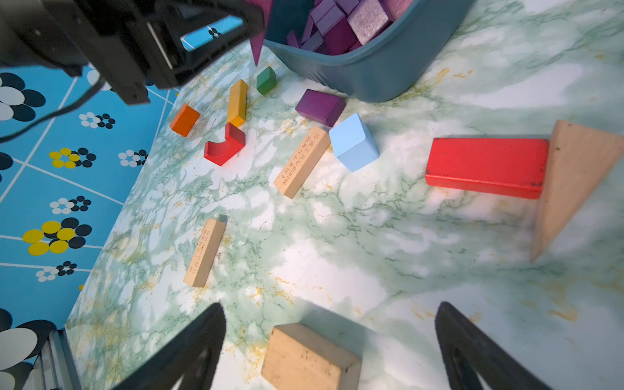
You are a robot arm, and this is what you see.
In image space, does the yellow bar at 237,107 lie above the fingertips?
Yes.
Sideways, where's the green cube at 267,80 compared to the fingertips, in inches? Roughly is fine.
Left: 3 in.
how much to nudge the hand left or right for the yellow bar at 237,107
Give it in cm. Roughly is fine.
Left: 14 cm.
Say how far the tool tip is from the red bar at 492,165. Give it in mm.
Approximately 125 mm.
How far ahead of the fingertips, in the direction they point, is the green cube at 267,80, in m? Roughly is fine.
Approximately 0.30 m.
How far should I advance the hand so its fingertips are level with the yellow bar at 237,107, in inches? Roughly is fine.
Approximately 12 in.
